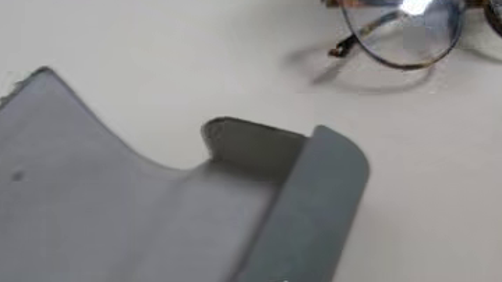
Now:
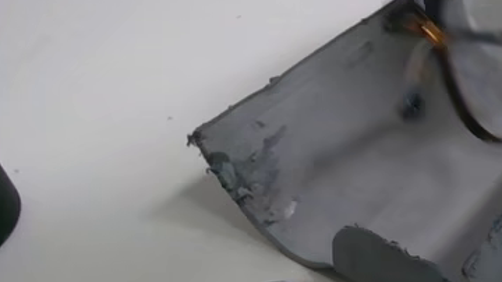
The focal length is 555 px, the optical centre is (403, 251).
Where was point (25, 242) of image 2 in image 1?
out of view
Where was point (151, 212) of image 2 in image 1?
out of view
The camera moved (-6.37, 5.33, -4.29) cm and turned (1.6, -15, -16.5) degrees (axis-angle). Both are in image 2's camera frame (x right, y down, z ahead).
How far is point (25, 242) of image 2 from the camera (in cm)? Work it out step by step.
In image 1: out of view, so can't triangulate
Estimated depth ~ 19.2 cm
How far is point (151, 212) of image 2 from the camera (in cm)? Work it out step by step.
In image 1: out of view, so can't triangulate
Estimated depth ~ 19.8 cm
